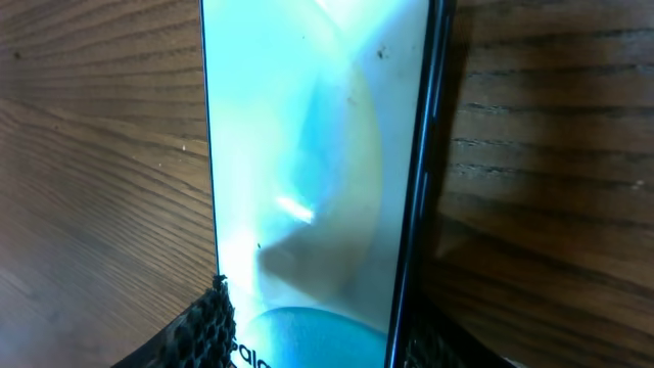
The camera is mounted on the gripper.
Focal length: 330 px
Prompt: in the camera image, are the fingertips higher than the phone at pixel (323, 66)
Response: No.

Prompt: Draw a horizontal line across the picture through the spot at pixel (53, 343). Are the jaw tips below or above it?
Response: Above.

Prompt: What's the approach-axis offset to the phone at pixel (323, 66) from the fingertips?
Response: 0.013 m.

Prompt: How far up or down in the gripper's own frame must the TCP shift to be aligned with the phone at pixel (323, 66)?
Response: Up: 0.063 m.

